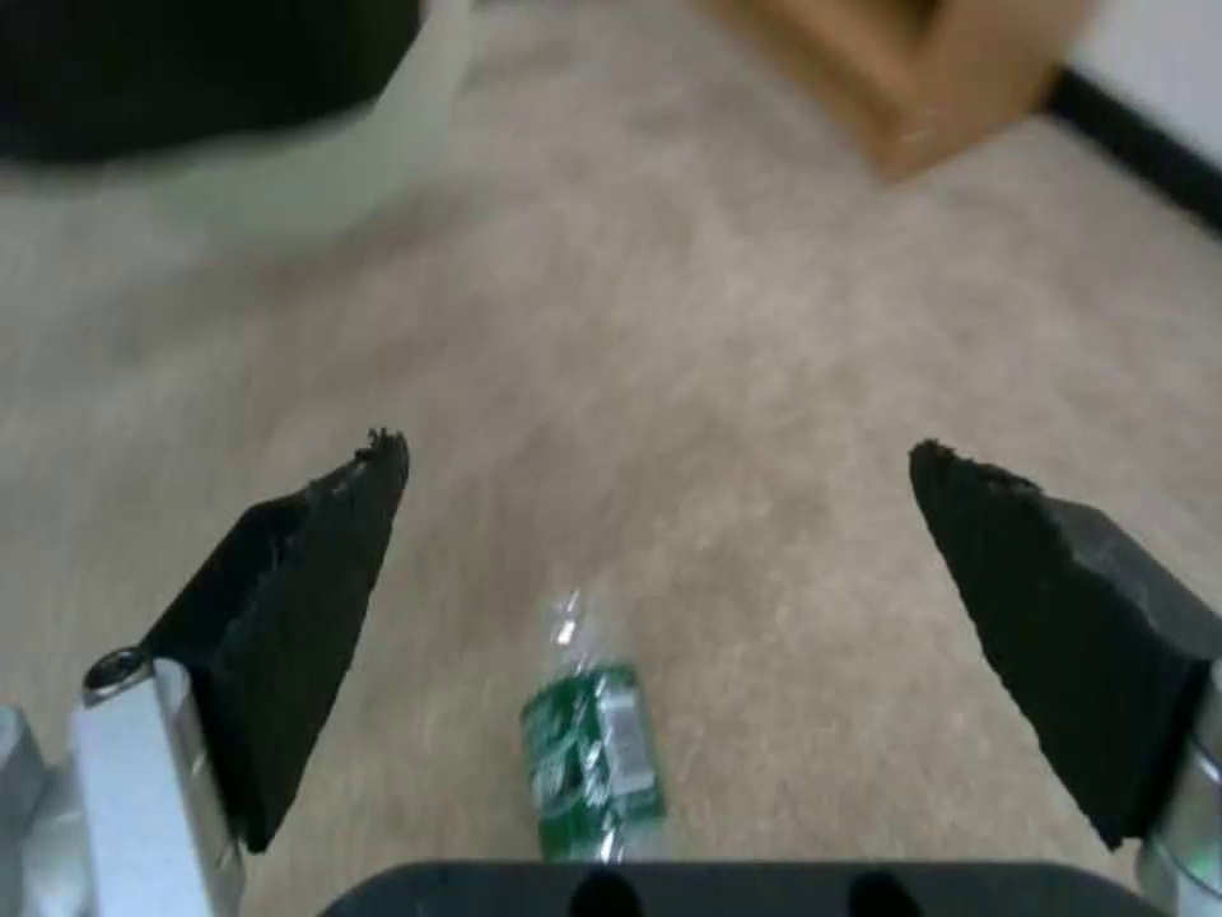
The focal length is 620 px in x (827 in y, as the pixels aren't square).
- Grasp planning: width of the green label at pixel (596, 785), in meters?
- approximately 0.053 m
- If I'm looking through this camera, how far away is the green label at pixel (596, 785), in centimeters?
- approximately 25.6 cm
